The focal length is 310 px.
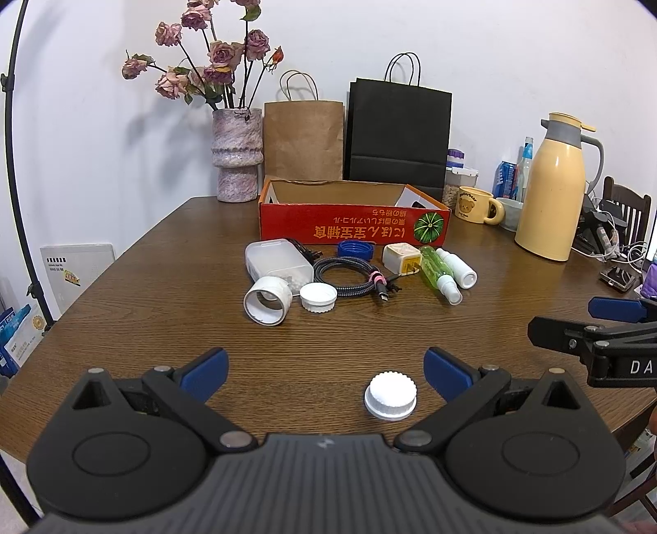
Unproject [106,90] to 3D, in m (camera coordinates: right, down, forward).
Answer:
(-0.692, -0.577, 0.643)

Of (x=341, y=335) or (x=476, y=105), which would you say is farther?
(x=476, y=105)

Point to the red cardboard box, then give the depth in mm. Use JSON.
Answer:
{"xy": [353, 230], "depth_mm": 503}

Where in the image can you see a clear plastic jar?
(275, 263)

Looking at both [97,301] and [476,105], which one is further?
[476,105]

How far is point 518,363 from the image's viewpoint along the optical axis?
0.26m

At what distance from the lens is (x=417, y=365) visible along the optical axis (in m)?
0.27

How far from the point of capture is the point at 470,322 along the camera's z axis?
0.33m

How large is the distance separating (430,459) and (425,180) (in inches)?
30.86

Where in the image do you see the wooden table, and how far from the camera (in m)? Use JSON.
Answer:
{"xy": [164, 288], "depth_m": 0.362}

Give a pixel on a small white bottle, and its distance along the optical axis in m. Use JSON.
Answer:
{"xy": [457, 267], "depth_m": 0.405}

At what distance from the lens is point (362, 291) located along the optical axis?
36.2cm

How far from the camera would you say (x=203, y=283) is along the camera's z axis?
38.1cm

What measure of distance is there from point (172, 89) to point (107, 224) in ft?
1.92

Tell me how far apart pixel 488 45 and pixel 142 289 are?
109.6cm

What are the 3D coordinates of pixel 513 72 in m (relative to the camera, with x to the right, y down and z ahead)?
(0.608, -0.655, 0.696)

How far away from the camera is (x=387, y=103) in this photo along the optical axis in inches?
25.93

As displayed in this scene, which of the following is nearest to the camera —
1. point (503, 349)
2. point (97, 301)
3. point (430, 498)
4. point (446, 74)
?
point (430, 498)

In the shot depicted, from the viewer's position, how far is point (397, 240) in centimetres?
52.1

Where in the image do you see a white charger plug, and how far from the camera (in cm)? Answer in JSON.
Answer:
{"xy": [401, 258], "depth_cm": 40.9}

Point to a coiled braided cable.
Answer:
(349, 280)

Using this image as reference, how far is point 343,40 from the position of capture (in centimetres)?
66.1

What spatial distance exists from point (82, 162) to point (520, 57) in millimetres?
1502
